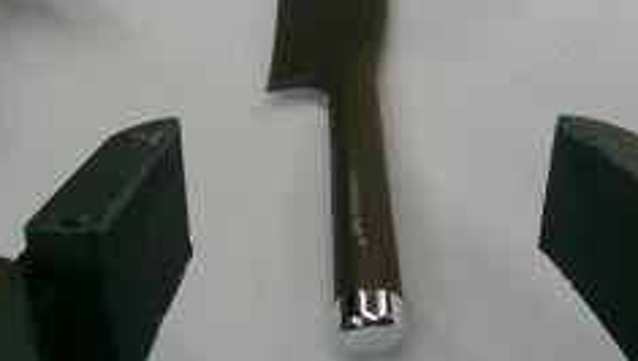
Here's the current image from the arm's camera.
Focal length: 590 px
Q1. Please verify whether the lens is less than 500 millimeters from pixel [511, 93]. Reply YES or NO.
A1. YES

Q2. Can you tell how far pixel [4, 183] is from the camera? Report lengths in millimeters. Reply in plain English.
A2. The range from the camera to pixel [4, 183] is 258 millimeters.

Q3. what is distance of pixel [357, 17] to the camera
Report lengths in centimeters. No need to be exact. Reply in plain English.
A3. From the viewpoint of this photo, pixel [357, 17] is 24 centimeters away.

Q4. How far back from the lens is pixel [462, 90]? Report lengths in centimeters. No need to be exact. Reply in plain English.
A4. Relative to the camera, pixel [462, 90] sits at a depth of 21 centimeters.

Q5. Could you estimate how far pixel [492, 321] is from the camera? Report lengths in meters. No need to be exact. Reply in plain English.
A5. The camera sees pixel [492, 321] at a depth of 0.16 meters.

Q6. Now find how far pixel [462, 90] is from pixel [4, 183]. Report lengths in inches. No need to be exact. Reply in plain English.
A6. The straight-line distance between pixel [4, 183] and pixel [462, 90] is 8 inches.

